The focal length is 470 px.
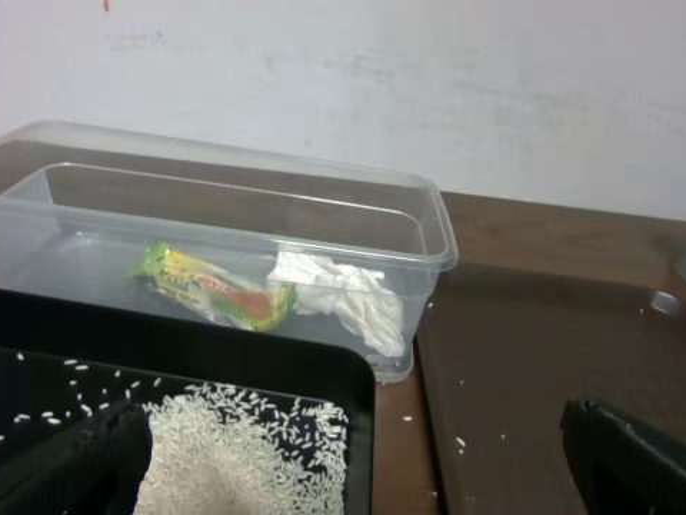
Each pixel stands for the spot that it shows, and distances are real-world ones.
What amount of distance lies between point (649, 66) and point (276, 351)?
0.579 m

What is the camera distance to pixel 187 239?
0.267 m

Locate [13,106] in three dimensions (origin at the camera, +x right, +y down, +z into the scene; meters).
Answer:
(-0.390, -0.179, 0.554)

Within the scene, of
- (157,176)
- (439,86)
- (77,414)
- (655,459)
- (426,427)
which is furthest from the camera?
(439,86)

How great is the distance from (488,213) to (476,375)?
0.999ft

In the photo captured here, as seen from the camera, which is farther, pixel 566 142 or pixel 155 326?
pixel 566 142

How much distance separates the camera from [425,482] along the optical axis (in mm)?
268

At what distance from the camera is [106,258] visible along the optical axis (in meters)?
0.285

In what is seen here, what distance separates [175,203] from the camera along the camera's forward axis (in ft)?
1.317

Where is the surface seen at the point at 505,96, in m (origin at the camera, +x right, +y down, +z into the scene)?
(0.202, -0.200, 0.571)

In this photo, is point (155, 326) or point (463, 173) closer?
point (155, 326)

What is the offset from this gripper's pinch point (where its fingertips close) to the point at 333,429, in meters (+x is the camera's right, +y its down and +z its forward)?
(-0.007, 0.072, 0.190)

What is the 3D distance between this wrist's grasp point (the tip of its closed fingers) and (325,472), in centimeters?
18.7

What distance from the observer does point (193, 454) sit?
0.257 m

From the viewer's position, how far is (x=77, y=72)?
1.761ft

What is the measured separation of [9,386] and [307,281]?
0.618ft

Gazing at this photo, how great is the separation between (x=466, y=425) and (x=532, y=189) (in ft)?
1.424

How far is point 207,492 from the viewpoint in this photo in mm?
239

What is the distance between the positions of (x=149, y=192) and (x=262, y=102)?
22.2cm

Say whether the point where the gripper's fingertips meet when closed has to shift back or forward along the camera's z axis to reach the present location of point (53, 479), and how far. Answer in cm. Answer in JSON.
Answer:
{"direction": "back", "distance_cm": 2.5}

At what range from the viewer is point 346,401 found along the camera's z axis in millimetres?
296

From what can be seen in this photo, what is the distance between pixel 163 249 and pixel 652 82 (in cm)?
61.4

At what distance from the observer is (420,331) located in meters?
0.378

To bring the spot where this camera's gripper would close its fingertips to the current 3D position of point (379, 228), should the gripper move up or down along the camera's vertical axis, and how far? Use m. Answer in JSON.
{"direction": "up", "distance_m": 0.059}

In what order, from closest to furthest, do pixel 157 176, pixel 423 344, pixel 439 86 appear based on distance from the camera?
pixel 423 344
pixel 157 176
pixel 439 86

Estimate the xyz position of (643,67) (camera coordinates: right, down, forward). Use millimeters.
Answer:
(372, -234, 560)
